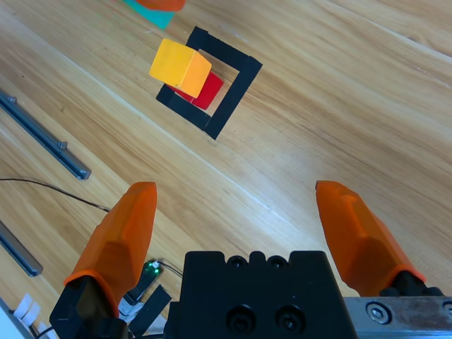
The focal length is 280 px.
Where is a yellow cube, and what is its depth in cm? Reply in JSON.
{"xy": [179, 66], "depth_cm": 25.8}
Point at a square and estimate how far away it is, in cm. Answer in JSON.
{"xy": [245, 63], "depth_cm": 32.0}
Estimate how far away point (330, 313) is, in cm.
6.6
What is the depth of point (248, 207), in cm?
32.4
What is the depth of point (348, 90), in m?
0.28
